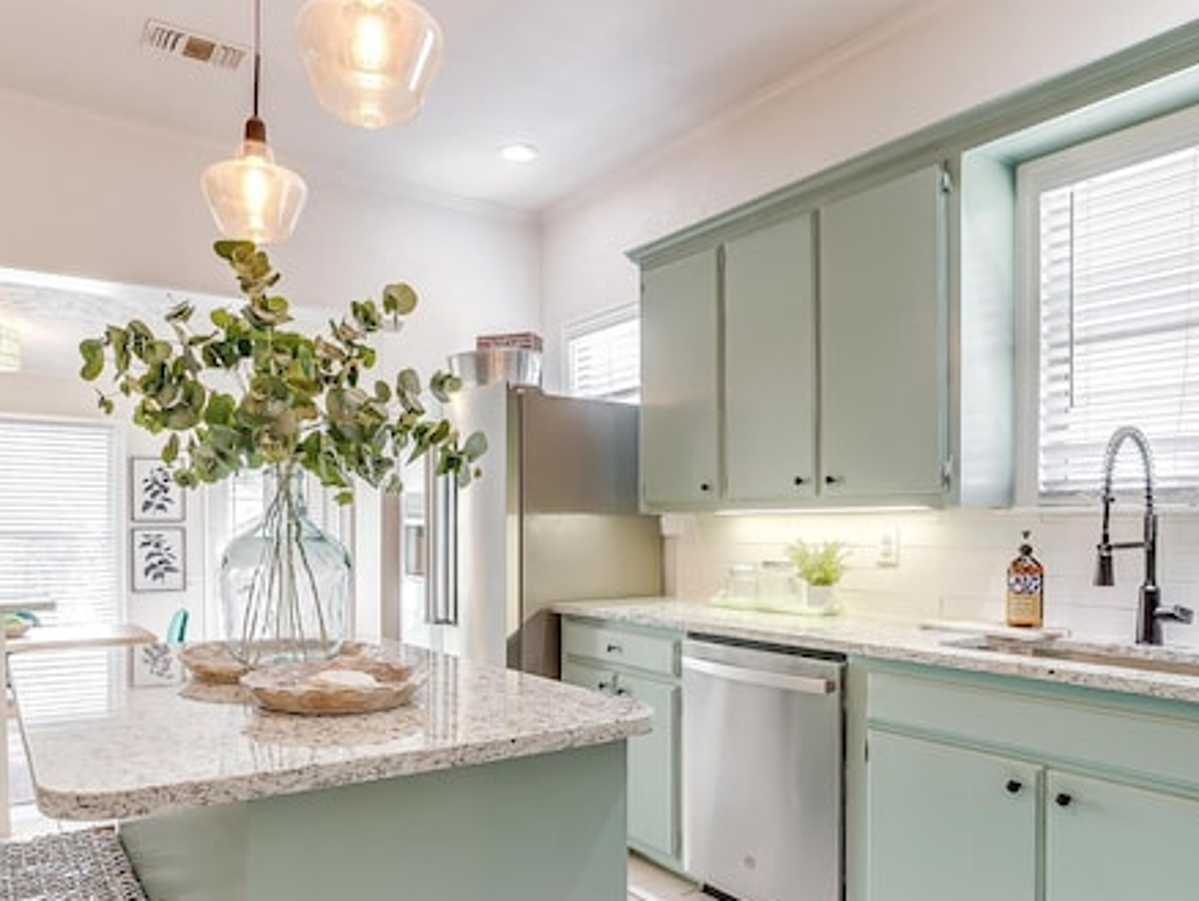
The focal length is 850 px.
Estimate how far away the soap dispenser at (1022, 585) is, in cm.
247.3
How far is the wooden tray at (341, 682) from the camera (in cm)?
131.0
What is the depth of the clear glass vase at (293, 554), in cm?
154.9
